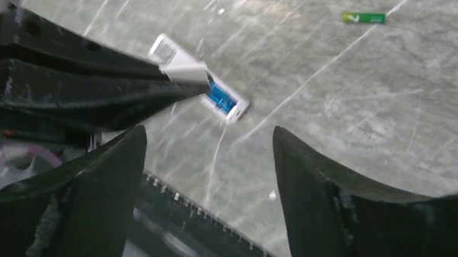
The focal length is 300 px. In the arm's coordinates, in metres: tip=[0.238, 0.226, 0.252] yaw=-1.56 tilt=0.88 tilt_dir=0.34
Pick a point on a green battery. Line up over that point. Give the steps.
Green battery: pixel (349, 17)
Going straight down, the gripper lands at: (288, 99)
Error right in the picture: about 0.068 m
Error up in the picture: about 0.092 m
Picture right, in the arm's axes = (cos(yaw), sin(yaw)) = (cos(-1.56), sin(-1.56)) = (0.011, -1.000)
Picture up, in the arm's axes = (-sin(yaw), cos(yaw)) = (1.000, 0.011)
Move = error right * picture right + error up * picture up = 0.068 * (0.011, -1.000) + 0.092 * (1.000, 0.011) = (0.093, -0.067) m
Goal = tip + move = (0.238, 0.226) + (0.093, -0.067) = (0.331, 0.159) m
Length of the move = sqrt(0.093^2 + (-0.067)^2) = 0.115 m
Lined up before the move (within 0.02 m)? 0.115 >= 0.02, so no
